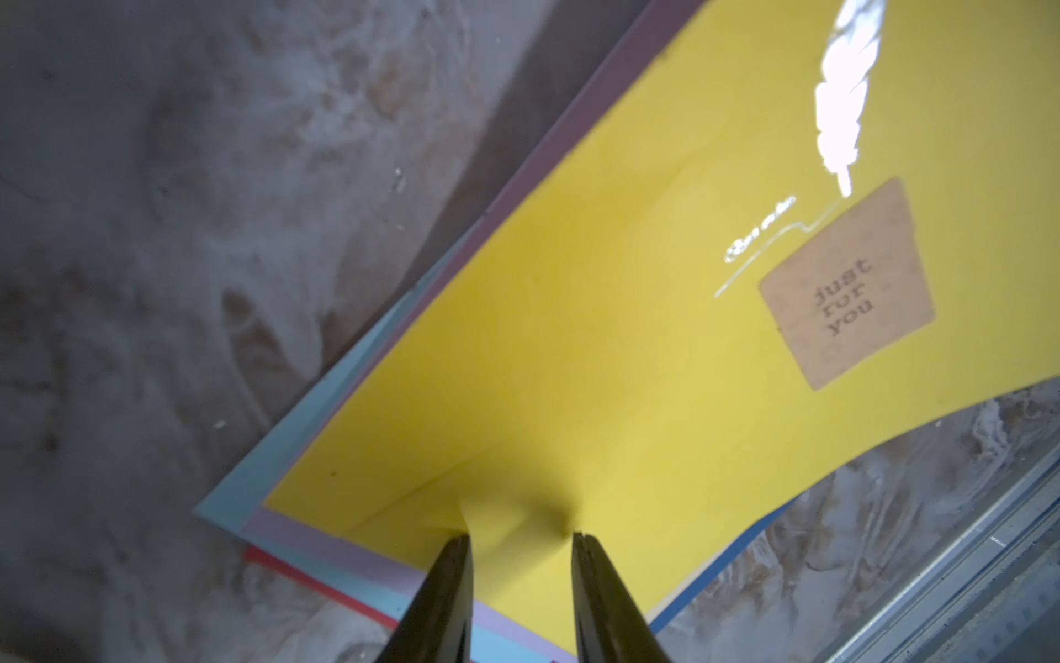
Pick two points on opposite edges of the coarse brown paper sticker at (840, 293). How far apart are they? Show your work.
True span ~ 3.6 cm
Opposite edges: (780, 331), (916, 247)
Span in pixels = sqrt((916 - 780)**2 + (331 - 247)**2) = 160 px
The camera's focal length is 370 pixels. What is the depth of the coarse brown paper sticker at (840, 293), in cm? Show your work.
Distance from the camera = focal length * true span / span in pixels = 370 * 3.6 / 160 = 8.3 cm
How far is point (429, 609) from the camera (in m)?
0.069
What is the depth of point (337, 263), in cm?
7.0
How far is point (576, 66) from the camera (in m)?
0.068
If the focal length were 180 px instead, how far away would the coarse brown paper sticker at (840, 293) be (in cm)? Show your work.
Distance from the camera = focal length * true span / span in pixels = 180 * 3.6 / 160 = 4.0 cm
